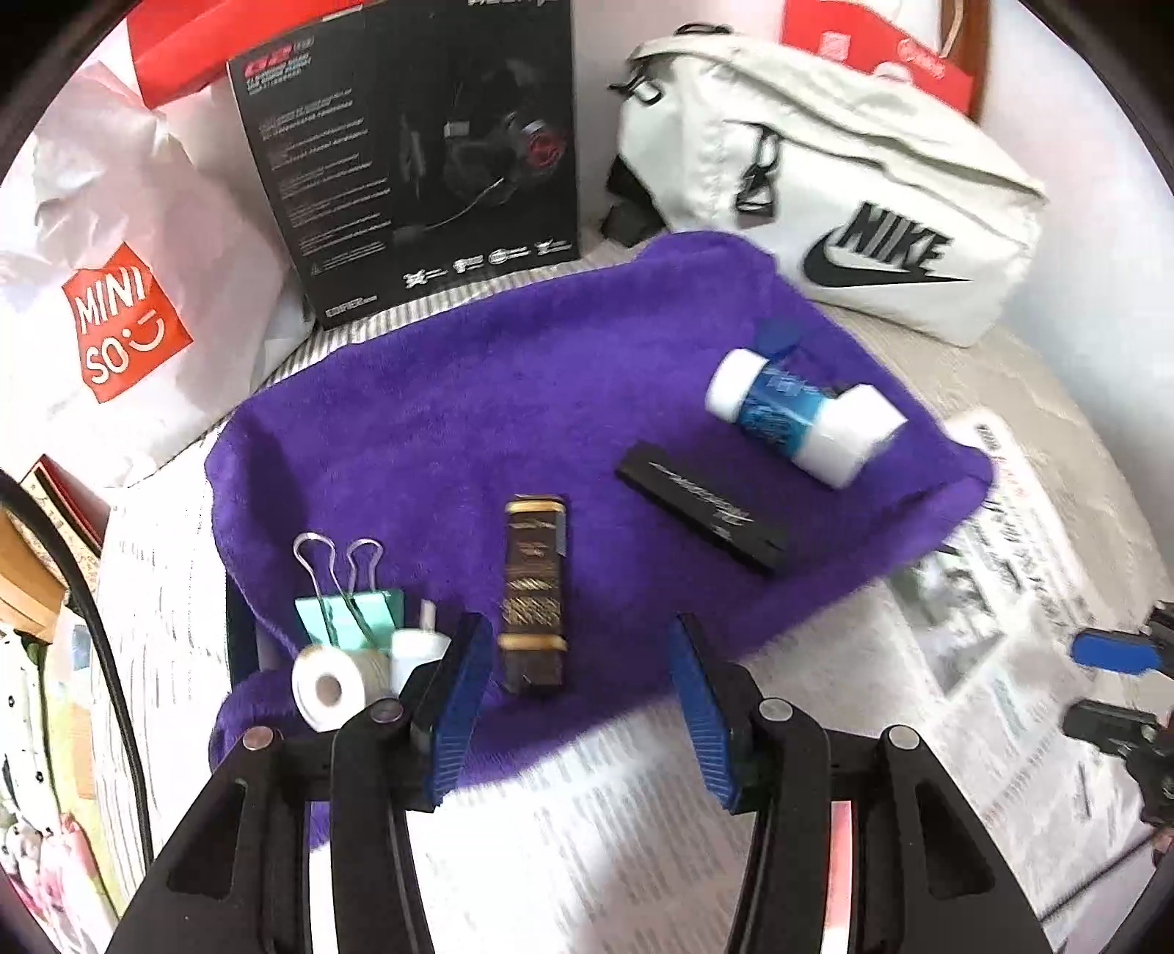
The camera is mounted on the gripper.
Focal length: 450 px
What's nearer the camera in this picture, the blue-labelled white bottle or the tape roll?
tape roll

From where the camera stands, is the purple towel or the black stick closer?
black stick

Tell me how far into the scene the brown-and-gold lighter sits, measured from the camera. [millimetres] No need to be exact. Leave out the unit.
160

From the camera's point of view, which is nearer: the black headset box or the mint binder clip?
mint binder clip

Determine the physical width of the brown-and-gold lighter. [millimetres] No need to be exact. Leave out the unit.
22

